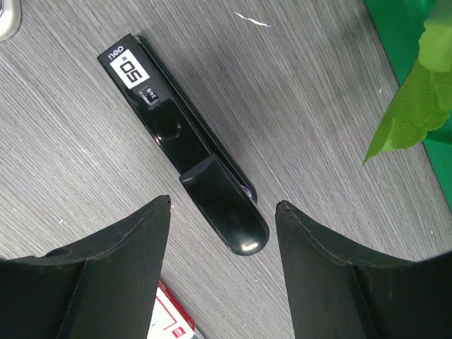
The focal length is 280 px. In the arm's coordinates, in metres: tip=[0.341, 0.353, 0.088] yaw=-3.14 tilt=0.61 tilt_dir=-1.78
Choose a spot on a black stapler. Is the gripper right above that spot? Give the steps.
Black stapler: at (191, 169)
Going straight down, the gripper lands at: (220, 199)
Offset right in the image ≈ -0.016 m
Offset up in the image ≈ 0.015 m
Image right, in the arm's axes = (cos(yaw), sin(yaw)) = (cos(-3.14), sin(-3.14)) = (-1.000, -0.002)
Image up, in the arm's axes = (-sin(yaw), cos(yaw)) = (0.002, -1.000)
Move = offset right × image right + offset up × image up = -0.016 × (-1.000, -0.002) + 0.015 × (0.002, -1.000) = (0.016, -0.015) m
New position = tip + move = (0.341, 0.353) + (0.016, -0.015) = (0.357, 0.338) m
Distance to move = √(0.016² + (-0.015)²) = 0.022 m
Lined up (within 0.02 m)? 0.022 ≥ 0.02, so no
